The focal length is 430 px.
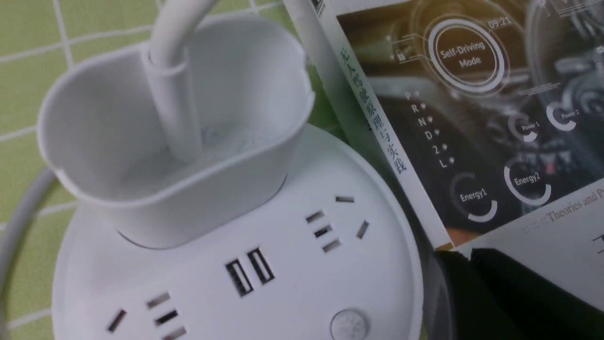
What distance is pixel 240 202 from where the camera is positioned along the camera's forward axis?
5.59 inches

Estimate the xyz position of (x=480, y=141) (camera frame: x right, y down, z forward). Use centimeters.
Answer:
(7.3, -1.4, 17.6)

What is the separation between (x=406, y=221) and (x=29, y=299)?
14.9cm

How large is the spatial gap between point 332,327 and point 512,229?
7.9 cm

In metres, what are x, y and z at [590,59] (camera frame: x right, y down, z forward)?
(0.136, -0.055, 0.202)

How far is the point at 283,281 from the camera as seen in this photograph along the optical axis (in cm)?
15.2

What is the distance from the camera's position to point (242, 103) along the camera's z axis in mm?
154

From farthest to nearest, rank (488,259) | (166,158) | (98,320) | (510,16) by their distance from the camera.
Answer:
(510,16), (166,158), (98,320), (488,259)

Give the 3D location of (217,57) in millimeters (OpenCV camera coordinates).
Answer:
(-25, -34, 125)

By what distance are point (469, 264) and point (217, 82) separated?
0.091 meters

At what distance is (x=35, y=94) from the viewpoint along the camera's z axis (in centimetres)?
19.1

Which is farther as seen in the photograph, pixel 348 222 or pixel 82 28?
pixel 82 28

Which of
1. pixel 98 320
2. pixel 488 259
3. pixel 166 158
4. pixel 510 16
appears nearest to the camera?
pixel 488 259

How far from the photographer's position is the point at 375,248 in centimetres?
16.2

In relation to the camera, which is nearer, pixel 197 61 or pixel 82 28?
pixel 197 61

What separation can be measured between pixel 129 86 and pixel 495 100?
0.148 metres

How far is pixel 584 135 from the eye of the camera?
18.8cm

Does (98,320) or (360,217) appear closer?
(98,320)

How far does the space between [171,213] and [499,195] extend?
12.6cm

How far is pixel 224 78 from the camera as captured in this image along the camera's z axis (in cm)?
13.6

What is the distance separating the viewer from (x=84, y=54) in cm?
20.0

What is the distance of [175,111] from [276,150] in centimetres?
3.4

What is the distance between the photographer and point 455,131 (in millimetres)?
175
